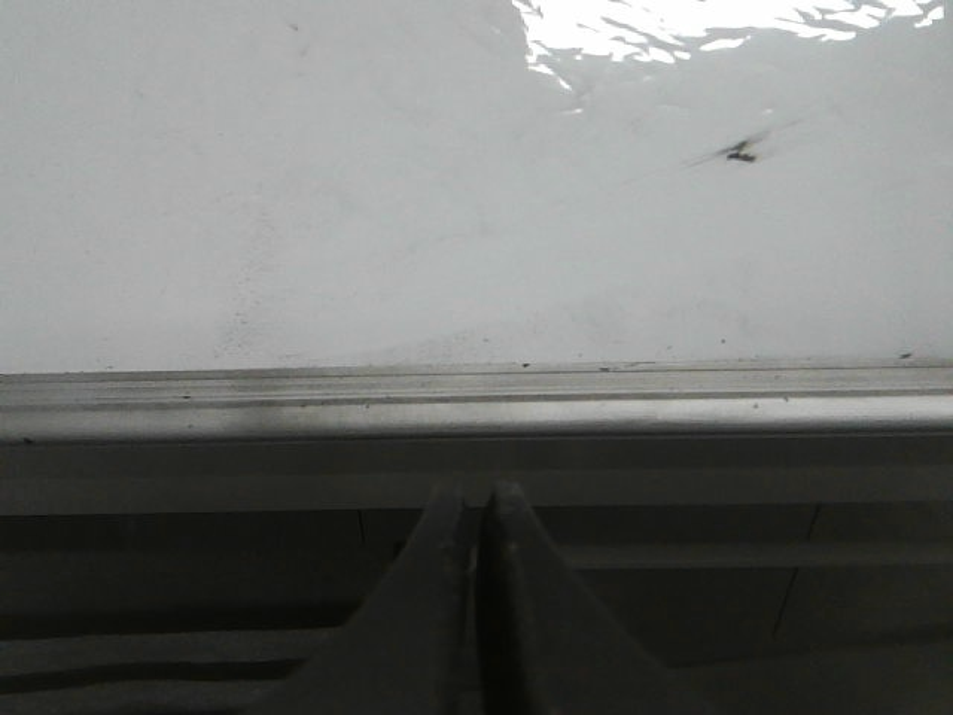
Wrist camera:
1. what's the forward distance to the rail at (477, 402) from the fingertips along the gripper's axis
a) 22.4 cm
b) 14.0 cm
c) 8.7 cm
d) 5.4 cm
c)
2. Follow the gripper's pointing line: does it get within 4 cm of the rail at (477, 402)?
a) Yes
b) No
a)
